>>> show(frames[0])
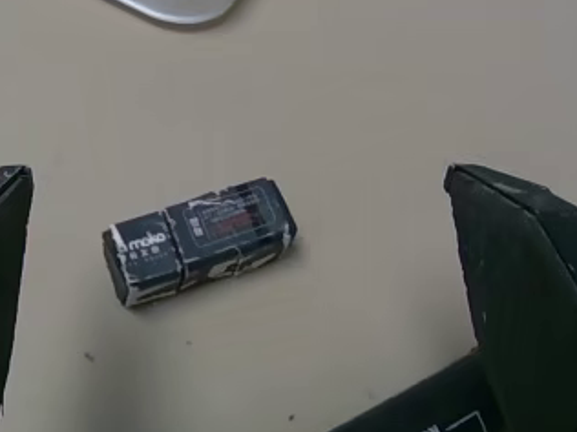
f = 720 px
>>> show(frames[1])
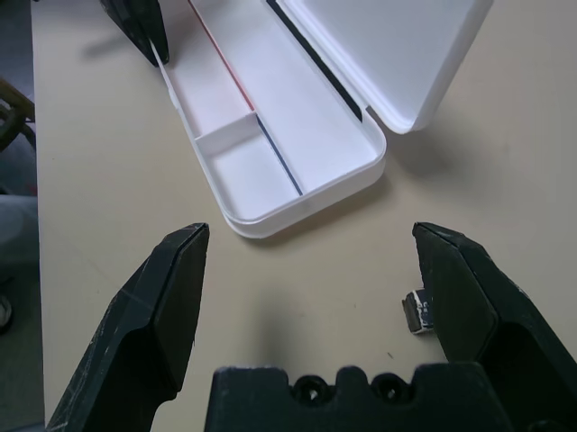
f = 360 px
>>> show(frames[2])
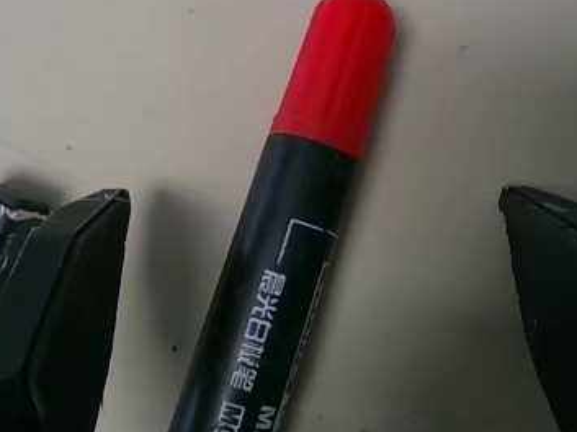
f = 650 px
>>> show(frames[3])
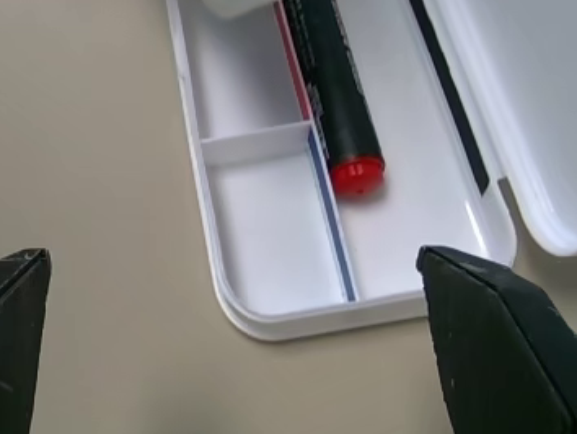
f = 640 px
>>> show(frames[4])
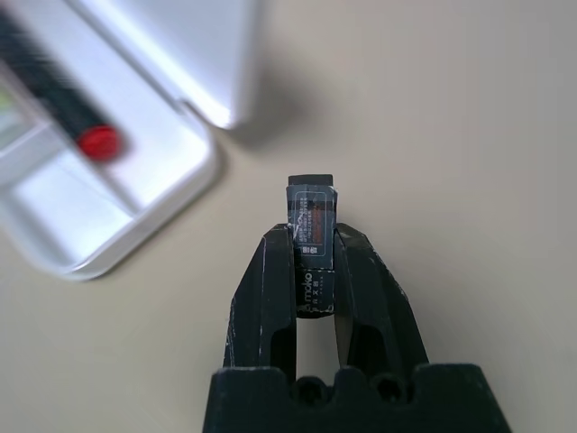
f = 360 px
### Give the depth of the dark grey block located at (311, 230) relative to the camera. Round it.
11 centimeters

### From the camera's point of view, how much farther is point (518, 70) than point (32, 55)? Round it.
3 centimeters

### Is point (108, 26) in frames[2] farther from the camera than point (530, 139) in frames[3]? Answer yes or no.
no

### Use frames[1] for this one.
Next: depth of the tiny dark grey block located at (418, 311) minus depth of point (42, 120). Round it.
-10 centimeters

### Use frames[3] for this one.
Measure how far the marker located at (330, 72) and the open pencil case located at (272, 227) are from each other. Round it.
5 centimeters

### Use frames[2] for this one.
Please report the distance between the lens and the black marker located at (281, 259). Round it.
11 centimeters

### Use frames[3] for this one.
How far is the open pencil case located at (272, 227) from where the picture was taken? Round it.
20 centimeters

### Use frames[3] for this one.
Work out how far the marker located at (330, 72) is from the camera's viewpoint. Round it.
22 centimeters

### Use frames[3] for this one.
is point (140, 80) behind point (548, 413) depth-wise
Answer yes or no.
yes

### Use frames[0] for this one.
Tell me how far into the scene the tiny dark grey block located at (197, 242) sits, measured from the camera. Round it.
16 centimeters

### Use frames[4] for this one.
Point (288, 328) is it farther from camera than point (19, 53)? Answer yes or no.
no

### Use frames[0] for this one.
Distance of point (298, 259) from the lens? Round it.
18 centimeters

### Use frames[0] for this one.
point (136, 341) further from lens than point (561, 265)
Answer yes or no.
yes

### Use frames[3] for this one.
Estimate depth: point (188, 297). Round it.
20 centimeters

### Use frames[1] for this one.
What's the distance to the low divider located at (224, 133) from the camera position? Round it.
21 centimeters

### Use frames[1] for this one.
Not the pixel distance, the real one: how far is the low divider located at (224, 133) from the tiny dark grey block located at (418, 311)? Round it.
14 centimeters

